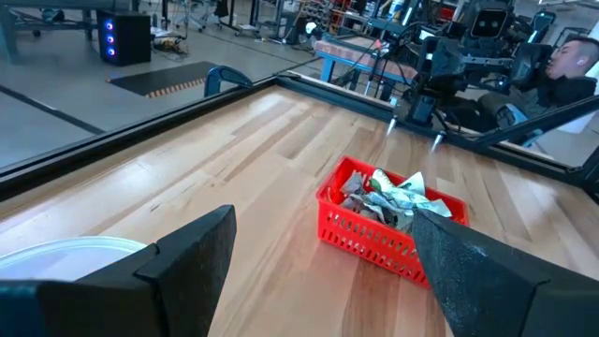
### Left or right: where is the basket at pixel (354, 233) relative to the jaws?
right

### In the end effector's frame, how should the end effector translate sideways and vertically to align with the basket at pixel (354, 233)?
right by 4.1 cm, then down by 10.4 cm

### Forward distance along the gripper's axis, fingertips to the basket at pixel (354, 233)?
16.3 cm

